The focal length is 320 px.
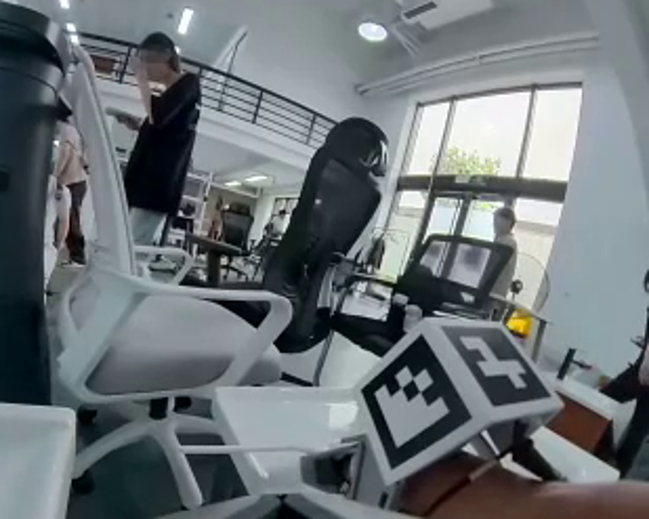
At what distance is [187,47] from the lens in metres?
4.839

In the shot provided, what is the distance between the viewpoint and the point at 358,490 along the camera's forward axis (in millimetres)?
156

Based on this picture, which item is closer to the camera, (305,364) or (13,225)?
(13,225)

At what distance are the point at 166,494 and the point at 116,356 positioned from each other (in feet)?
1.652

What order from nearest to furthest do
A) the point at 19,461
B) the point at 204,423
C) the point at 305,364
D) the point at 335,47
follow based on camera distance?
the point at 19,461
the point at 204,423
the point at 305,364
the point at 335,47

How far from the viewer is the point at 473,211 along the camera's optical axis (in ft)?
15.702

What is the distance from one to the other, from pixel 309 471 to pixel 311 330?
92.3 centimetres

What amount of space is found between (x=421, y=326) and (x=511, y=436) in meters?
0.075

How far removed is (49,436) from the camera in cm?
17.2

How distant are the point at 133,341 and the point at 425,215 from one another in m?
5.322

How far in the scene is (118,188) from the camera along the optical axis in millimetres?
407

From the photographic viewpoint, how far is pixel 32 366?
0.494 metres

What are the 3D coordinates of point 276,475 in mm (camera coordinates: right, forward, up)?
(-41, 253, -205)

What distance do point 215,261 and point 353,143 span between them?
59.8cm

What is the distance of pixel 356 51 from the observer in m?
5.701

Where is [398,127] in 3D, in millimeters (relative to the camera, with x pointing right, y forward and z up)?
(1347, 5803, 2411)

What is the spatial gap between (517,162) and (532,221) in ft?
2.873

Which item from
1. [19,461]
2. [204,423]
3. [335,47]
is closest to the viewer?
[19,461]

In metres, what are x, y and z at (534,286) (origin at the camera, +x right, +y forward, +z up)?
(2.703, 3.831, -0.246)

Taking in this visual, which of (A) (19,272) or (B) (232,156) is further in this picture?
(B) (232,156)

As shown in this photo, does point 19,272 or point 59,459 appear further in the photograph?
point 19,272

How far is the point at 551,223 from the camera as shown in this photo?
12.827 ft

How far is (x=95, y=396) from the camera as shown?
40.5 cm
